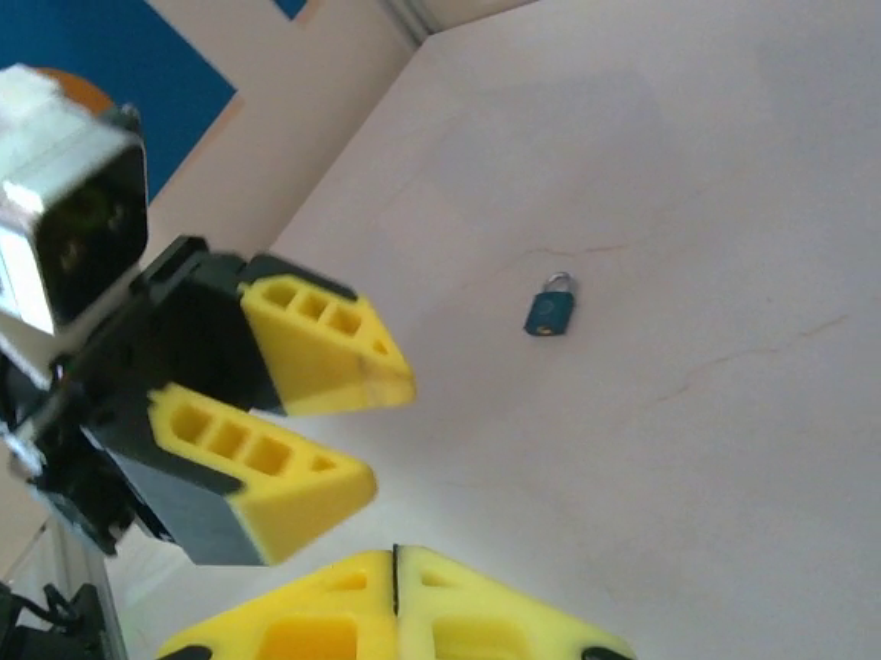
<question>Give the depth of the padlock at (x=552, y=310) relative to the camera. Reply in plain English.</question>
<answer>The distance from the camera to the padlock at (x=552, y=310) is 13.6 inches.</answer>
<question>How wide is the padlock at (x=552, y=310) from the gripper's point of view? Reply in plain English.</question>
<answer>The padlock at (x=552, y=310) is roughly 1.0 inches across.</answer>
